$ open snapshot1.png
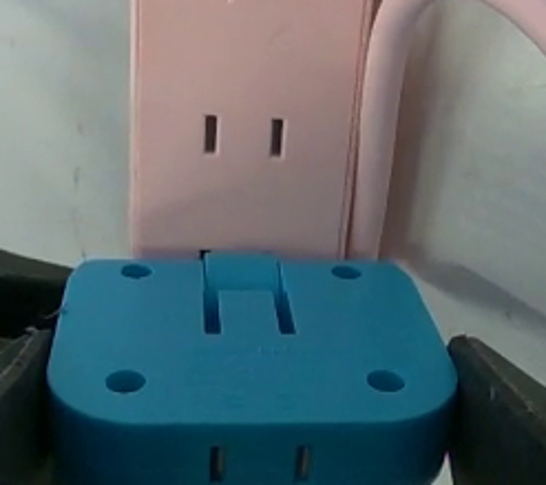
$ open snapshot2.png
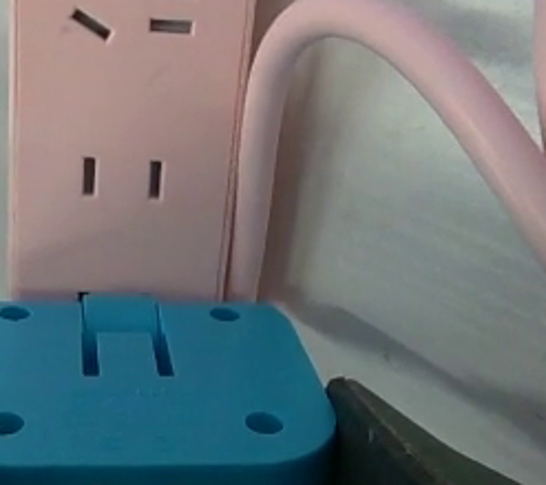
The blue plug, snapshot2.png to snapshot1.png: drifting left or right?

Right.

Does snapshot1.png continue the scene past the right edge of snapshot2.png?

No.

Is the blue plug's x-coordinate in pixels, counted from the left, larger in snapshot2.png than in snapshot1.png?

No.

